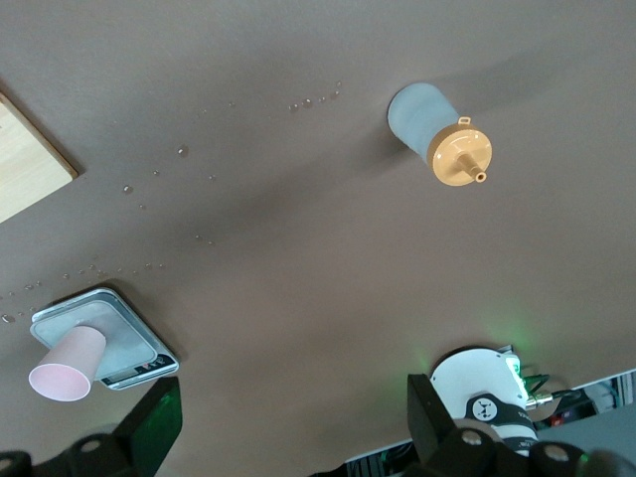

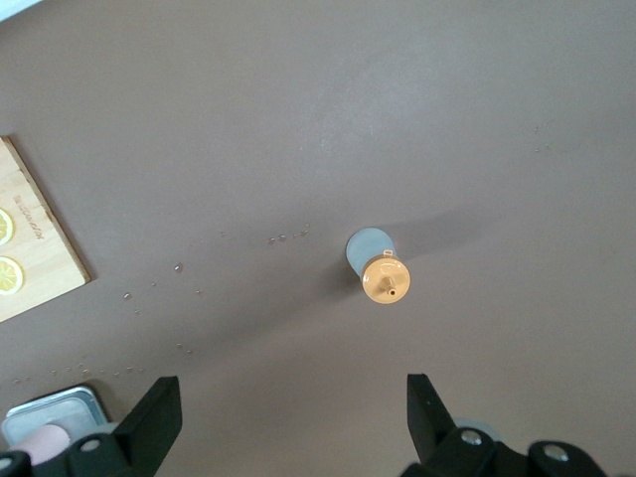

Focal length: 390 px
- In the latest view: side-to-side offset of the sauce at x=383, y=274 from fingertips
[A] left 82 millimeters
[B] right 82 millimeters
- B
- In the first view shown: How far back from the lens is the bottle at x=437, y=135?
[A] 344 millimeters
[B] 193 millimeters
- A
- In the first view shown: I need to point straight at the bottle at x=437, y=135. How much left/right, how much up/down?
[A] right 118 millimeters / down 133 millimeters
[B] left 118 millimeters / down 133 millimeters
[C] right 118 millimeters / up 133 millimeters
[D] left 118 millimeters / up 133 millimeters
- C
